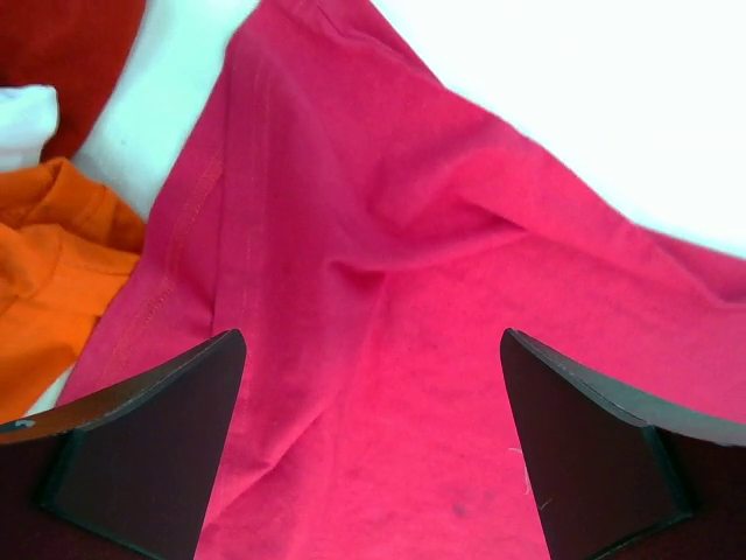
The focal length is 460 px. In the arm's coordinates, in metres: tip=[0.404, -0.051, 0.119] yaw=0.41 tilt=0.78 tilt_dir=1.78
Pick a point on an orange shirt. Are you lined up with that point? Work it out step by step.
Orange shirt: at (47, 280)
Where the gripper would land if lowered vertically: (342, 301)
Error right in the picture: about -0.122 m
Error up in the picture: about 0.016 m
Picture right, in the arm's axes = (cos(yaw), sin(yaw)) = (cos(0.41), sin(0.41)) = (0.917, 0.399)
Picture up, in the arm's axes = (-sin(yaw), cos(yaw)) = (-0.399, 0.917)
Move = error right * picture right + error up * picture up = -0.122 * (0.917, 0.399) + 0.016 * (-0.399, 0.917) = (-0.118, -0.034) m
Target = tip + move = (0.404, -0.051) + (-0.118, -0.034) = (0.286, -0.085) m
Length of the move = sqrt((-0.118)^2 + (-0.034)^2) = 0.123 m
Lined up (within 0.02 m)? 0.123 >= 0.02, so no
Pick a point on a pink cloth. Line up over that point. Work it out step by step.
Pink cloth: at (385, 268)
Where the gripper would land if lowered vertically: (342, 301)
Error right in the picture: about 0.021 m
Error up in the picture: about 0.017 m
Picture right, in the arm's axes = (cos(yaw), sin(yaw)) = (cos(0.41), sin(0.41)) = (0.917, 0.399)
Picture up, in the arm's axes = (-sin(yaw), cos(yaw)) = (-0.399, 0.917)
Move = error right * picture right + error up * picture up = 0.021 * (0.917, 0.399) + 0.017 * (-0.399, 0.917) = (0.012, 0.024) m
Target = tip + move = (0.404, -0.051) + (0.012, 0.024) = (0.416, -0.027) m
Length of the move = sqrt(0.012^2 + 0.024^2) = 0.027 m
Lined up already (within 0.02 m)? 0.027 >= 0.02, so no
